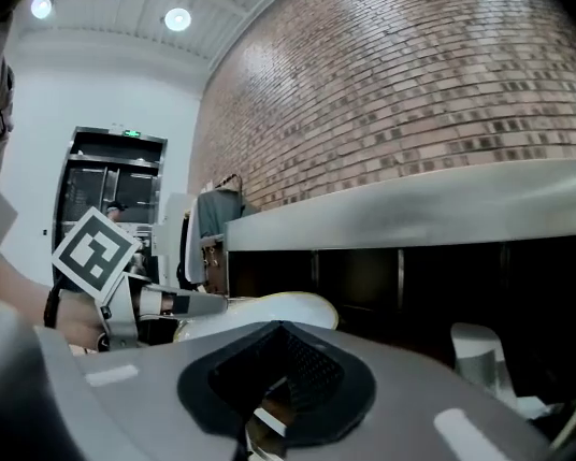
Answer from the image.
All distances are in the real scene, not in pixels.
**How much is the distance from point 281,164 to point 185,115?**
362.6 cm.

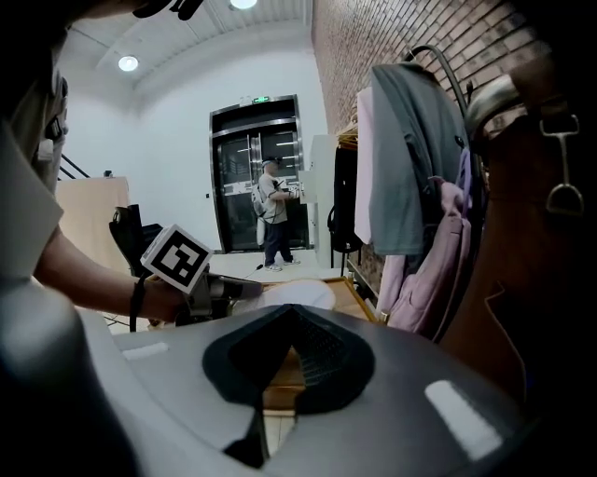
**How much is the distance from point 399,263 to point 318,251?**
162.1 cm.

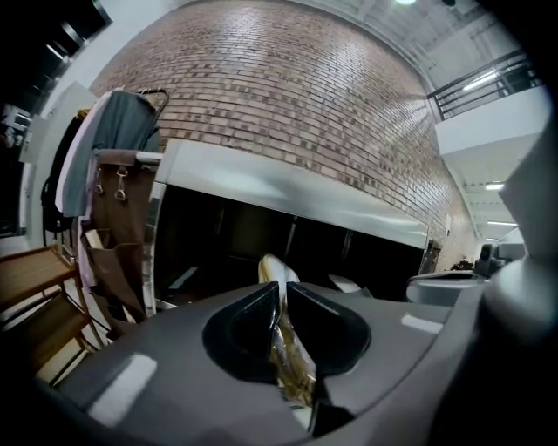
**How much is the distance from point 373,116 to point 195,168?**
141.8 cm.

